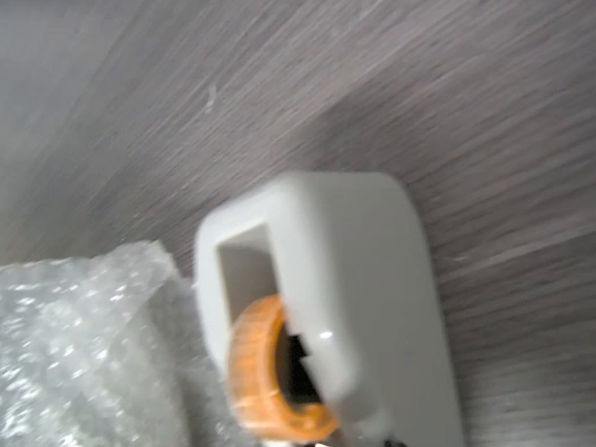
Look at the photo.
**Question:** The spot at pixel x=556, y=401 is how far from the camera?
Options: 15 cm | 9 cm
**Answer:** 9 cm

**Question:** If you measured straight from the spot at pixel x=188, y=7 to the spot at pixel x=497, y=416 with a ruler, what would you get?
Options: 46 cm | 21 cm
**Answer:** 21 cm

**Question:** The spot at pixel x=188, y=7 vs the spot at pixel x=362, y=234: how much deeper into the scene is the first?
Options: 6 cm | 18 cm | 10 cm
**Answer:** 10 cm

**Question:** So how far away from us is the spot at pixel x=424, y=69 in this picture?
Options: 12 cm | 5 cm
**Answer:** 12 cm

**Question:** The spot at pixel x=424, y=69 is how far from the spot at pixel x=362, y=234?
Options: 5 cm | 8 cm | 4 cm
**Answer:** 5 cm

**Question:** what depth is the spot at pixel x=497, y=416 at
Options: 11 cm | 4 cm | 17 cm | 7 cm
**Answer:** 11 cm

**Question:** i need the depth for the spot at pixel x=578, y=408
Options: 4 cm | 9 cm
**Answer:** 9 cm

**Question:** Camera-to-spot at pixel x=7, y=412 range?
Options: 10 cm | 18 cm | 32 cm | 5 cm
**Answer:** 18 cm

